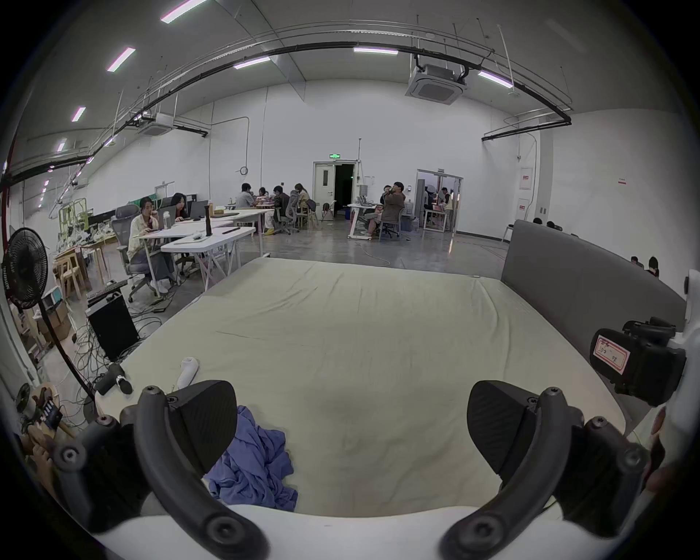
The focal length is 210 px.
(1) quick check: the spot at pixel <494, 162> or the spot at pixel <296, 420> closer to cam?
Solution: the spot at pixel <296, 420>
(2) How far is the spot at pixel <218, 354> from where the picture was taken?
Solution: 0.59 metres
(3) For this image, determine the depth of the spot at pixel <442, 236>.
Solution: 6.13 metres
(4) Estimate how far from the lens the spot at pixel <402, 140> is.
Solution: 5.79 metres
